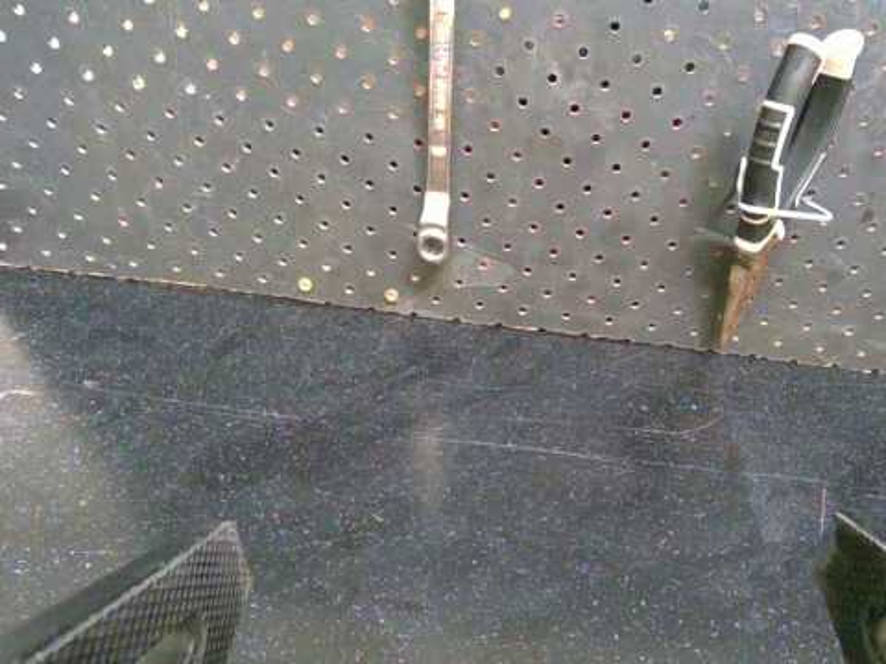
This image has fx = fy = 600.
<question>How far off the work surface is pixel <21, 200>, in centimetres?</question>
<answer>4.4</answer>
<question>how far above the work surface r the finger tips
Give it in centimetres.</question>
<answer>12.6</answer>
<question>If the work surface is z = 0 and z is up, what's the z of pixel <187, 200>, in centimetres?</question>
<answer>5.7</answer>
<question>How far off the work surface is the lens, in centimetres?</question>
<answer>21.1</answer>
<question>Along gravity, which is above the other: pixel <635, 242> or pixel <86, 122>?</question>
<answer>pixel <86, 122></answer>
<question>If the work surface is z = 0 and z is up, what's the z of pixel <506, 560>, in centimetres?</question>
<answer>0.0</answer>
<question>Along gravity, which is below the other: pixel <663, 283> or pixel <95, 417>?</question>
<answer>pixel <95, 417></answer>
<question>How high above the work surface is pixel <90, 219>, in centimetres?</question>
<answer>3.8</answer>
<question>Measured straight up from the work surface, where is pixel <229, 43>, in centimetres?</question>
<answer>14.1</answer>
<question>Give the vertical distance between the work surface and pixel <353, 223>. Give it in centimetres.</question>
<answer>5.5</answer>
